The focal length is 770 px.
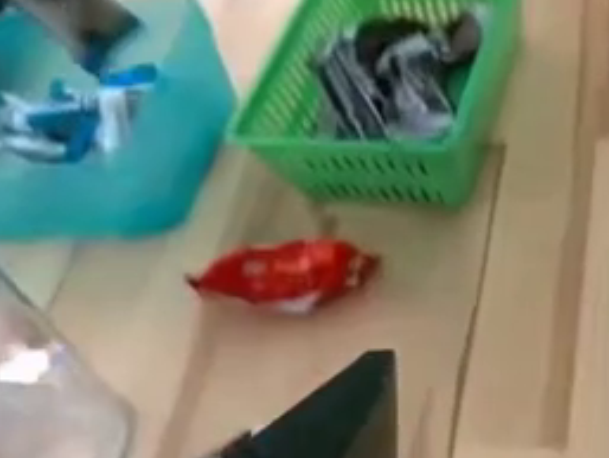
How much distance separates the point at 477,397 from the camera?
0.297 metres

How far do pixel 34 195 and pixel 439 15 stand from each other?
9.14 inches

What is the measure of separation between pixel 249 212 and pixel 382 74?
0.328ft

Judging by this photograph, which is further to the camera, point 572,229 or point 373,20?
point 373,20

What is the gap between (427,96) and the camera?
0.335 metres

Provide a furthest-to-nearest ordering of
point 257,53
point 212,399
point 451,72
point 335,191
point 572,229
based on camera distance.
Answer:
point 257,53
point 451,72
point 335,191
point 212,399
point 572,229

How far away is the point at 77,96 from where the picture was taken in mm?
506

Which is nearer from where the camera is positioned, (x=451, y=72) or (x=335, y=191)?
(x=335, y=191)

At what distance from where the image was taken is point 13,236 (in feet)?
1.506

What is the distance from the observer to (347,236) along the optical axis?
0.375 metres

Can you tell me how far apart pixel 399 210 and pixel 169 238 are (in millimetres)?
127

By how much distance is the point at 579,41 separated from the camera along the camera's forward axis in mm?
394

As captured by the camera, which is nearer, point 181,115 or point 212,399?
point 212,399

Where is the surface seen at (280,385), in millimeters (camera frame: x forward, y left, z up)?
(338, 9, -68)

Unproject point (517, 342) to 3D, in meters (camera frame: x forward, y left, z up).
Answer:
(0.303, -0.087, -0.046)

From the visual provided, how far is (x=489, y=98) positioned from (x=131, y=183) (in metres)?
0.177

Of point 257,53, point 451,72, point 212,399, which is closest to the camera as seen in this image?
point 212,399

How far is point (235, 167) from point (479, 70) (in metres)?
0.159

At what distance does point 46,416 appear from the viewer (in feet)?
1.244

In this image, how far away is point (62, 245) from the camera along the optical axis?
45.2 centimetres

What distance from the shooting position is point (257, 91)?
0.375m

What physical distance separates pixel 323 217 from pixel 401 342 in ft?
0.291

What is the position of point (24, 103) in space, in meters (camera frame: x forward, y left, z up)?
(0.483, 0.158, 0.072)
